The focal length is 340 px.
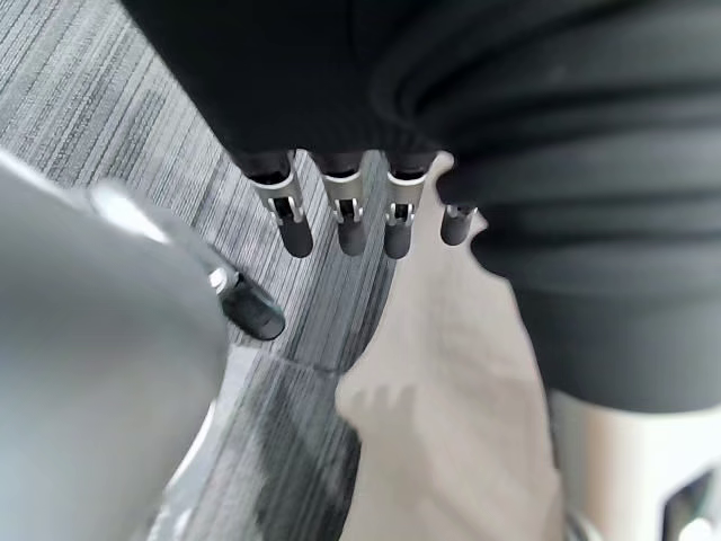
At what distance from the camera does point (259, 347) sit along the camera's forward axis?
532 mm

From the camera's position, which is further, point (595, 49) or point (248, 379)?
point (248, 379)

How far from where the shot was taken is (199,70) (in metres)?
0.066

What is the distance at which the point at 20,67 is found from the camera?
53.2cm

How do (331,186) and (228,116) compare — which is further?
(331,186)

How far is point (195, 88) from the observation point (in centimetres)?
7.1

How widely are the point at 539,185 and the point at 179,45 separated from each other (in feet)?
0.220

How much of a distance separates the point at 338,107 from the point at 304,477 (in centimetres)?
56.1

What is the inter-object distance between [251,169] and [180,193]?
1.700ft

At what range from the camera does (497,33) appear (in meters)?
0.048

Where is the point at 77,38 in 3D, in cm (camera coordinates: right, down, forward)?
(-48.7, -40.3, 55.9)

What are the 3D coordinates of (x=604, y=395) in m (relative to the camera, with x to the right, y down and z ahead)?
(0.044, 0.021, 0.064)

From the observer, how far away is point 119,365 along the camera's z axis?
0.504 feet

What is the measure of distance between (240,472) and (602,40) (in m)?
0.584

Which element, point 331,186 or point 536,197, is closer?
point 536,197

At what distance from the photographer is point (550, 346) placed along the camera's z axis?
0.224 feet

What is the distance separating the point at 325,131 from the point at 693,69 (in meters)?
0.064

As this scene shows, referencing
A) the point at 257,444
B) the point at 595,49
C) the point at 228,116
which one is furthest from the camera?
the point at 257,444

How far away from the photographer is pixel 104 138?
545 millimetres

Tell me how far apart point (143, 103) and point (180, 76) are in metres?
0.653

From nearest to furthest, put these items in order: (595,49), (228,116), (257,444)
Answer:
(595,49) → (228,116) → (257,444)

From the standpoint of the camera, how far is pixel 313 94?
69 millimetres

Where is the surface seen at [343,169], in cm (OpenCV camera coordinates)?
(-1.1, -4.4, 13.3)
